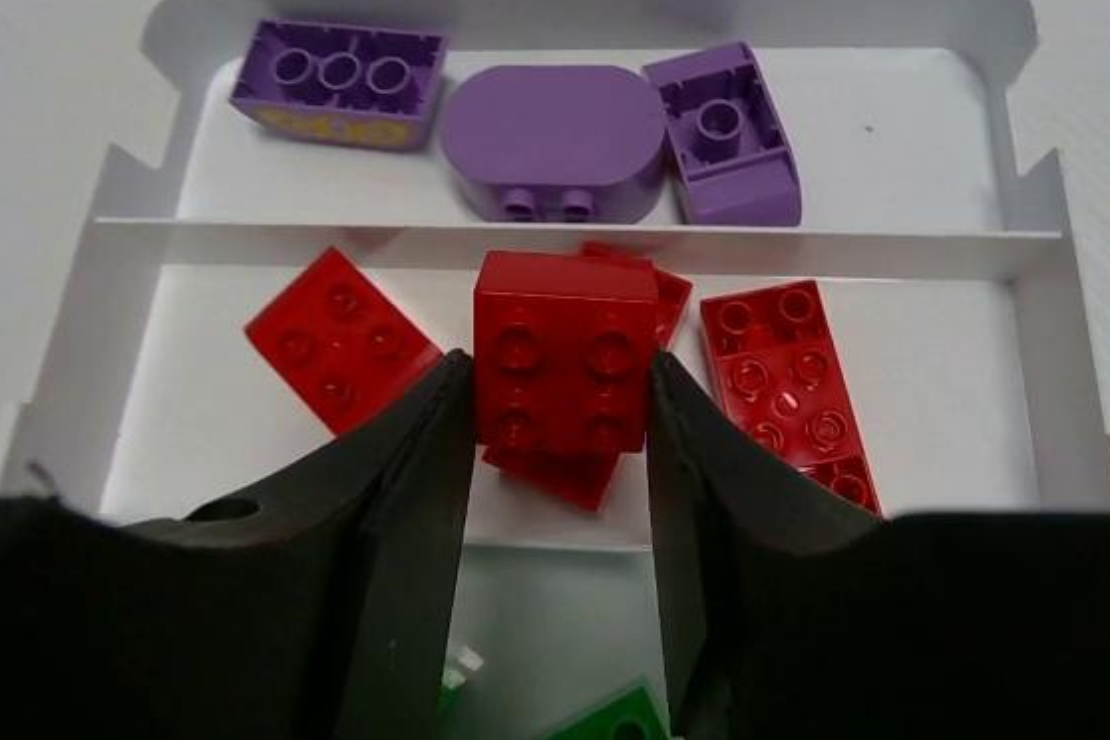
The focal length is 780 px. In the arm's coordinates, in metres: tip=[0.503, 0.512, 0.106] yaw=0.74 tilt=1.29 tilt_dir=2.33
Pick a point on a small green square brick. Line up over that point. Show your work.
Small green square brick: at (631, 721)
Spot straight below the gripper: (562, 371)
Gap right in the image ≈ 0.011 m
Gap up in the image ≈ -0.066 m
Image right, in the arm's axes = (cos(yaw), sin(yaw)) = (cos(0.74), sin(0.74)) = (0.738, 0.674)
Image up, in the arm's axes = (-sin(yaw), cos(yaw)) = (-0.674, 0.738)
Move = gap right × image right + gap up × image up = 0.011 × (0.738, 0.674) + (-0.066) × (-0.674, 0.738) = (0.053, -0.041) m
New position = tip + move = (0.503, 0.512) + (0.053, -0.041) = (0.556, 0.471) m
Distance to move = √(0.053² + (-0.041)²) = 0.067 m
Lined up to begin with (within 0.02 m)? 0.067 ≥ 0.02, so no
